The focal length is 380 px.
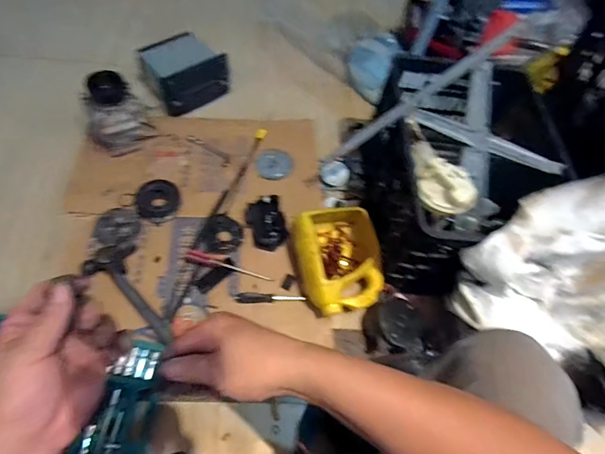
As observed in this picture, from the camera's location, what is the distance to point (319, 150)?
1.110 m

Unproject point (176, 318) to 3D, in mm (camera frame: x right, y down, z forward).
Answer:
(-268, 193, 801)

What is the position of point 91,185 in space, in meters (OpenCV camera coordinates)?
(-0.559, -0.110, 0.987)

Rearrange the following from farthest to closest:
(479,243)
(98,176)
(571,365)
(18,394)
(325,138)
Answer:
(325,138) > (98,176) > (571,365) > (479,243) > (18,394)

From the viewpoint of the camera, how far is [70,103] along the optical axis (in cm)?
136.0

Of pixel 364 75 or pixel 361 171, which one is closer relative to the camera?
pixel 361 171

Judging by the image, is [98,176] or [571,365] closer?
[571,365]

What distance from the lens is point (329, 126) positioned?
3.873 ft

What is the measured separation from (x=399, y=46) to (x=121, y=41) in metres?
1.012

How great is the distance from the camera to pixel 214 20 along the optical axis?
1320 millimetres

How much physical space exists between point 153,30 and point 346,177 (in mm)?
965

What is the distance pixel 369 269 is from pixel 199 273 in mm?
381

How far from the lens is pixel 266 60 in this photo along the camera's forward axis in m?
1.292

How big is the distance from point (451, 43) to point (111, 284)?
117.2 centimetres

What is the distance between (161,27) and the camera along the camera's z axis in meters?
1.351

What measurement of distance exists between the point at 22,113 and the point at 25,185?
0.508 meters

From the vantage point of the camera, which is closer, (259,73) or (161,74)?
(161,74)

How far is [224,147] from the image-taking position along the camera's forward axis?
3.473ft

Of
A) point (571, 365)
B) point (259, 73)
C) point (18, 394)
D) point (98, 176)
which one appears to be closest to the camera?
point (18, 394)

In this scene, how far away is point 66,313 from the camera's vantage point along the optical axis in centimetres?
27.8

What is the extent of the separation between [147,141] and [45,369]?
0.907 meters

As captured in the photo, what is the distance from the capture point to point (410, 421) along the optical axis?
0.299 m

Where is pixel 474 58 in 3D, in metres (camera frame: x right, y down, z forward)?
(0.327, -0.323, 0.756)
